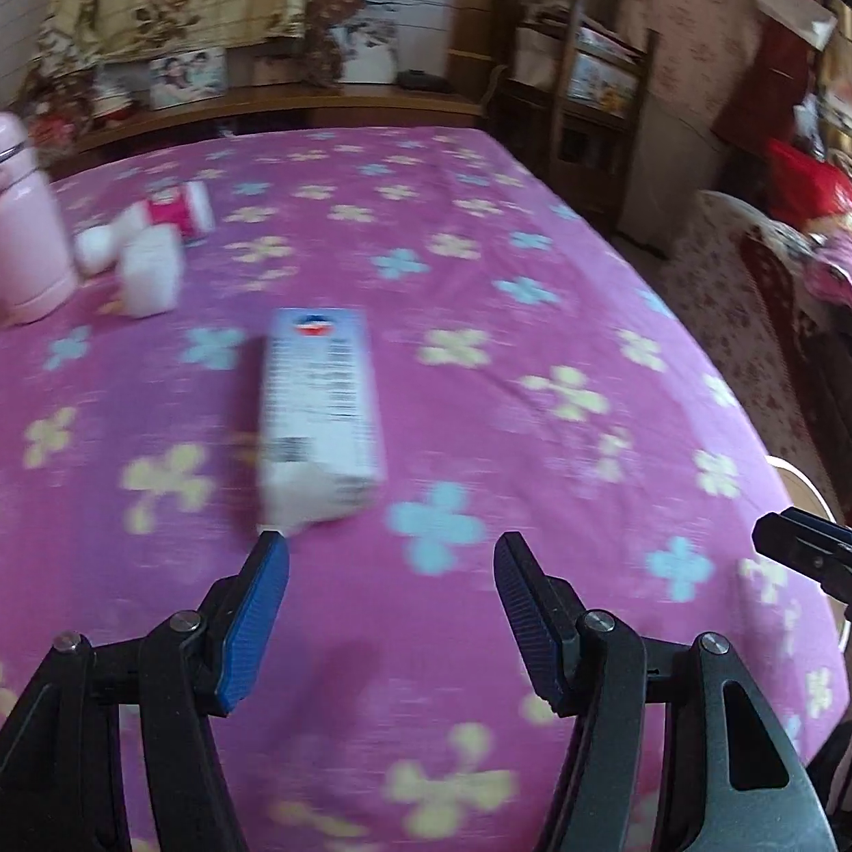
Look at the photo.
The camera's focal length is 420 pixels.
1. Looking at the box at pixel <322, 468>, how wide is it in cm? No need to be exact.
approximately 5 centimeters
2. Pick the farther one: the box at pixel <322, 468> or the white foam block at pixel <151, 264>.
the white foam block
